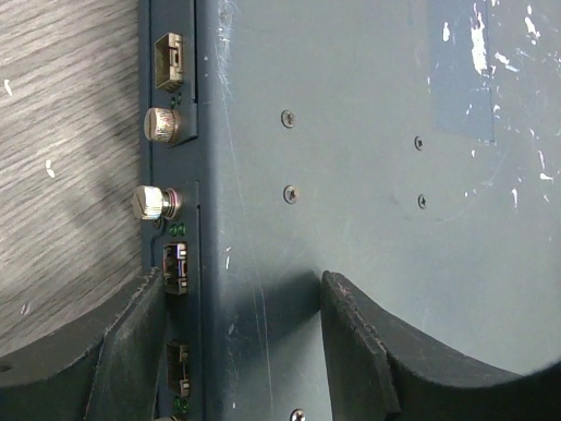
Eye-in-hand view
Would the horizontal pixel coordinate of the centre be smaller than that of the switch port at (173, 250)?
no
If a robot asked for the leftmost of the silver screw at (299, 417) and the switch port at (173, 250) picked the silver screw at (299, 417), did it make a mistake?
yes
